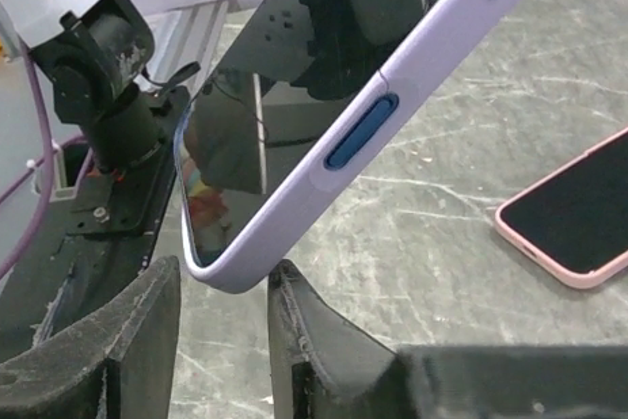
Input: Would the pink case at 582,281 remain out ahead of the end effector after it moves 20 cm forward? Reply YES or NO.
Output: NO
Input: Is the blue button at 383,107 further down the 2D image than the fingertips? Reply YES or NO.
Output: NO
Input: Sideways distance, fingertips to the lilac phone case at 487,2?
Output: 4.7 cm to the right
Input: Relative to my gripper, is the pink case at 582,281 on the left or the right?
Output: Right
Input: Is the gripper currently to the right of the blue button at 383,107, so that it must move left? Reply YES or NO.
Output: NO
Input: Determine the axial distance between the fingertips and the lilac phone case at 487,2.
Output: ~0.9 cm
